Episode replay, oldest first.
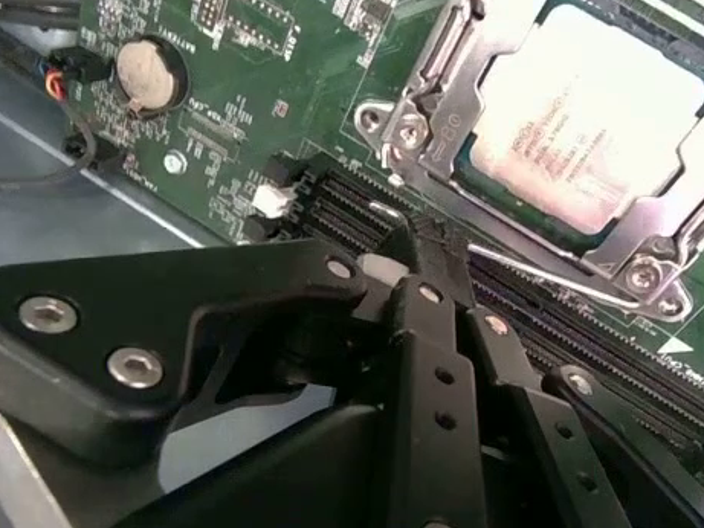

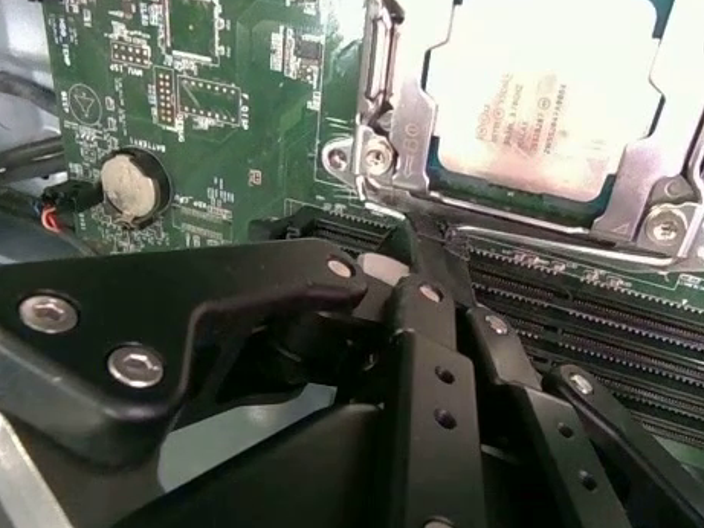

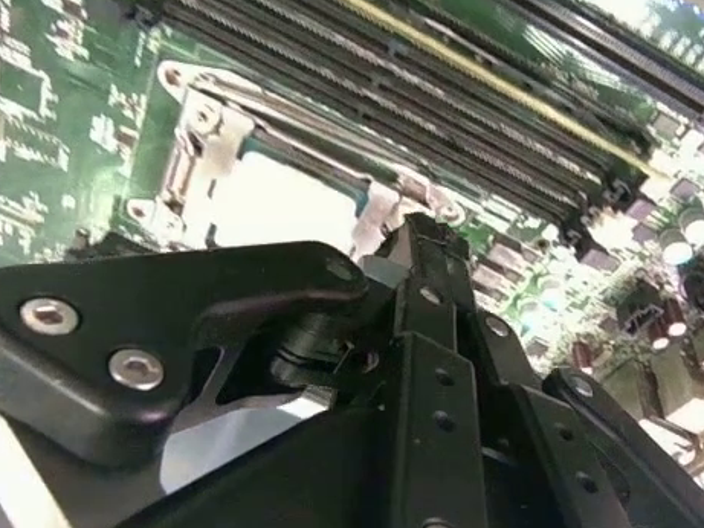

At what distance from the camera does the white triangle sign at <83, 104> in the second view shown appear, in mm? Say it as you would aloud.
one hundred ninety millimetres

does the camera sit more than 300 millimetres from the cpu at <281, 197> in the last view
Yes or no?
no

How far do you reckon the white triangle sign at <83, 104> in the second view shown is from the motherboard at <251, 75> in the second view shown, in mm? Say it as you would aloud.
sixty-two millimetres

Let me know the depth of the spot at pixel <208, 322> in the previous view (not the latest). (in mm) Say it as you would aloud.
eighty-six millimetres

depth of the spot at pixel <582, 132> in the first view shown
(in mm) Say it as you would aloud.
one hundred thirty-eight millimetres

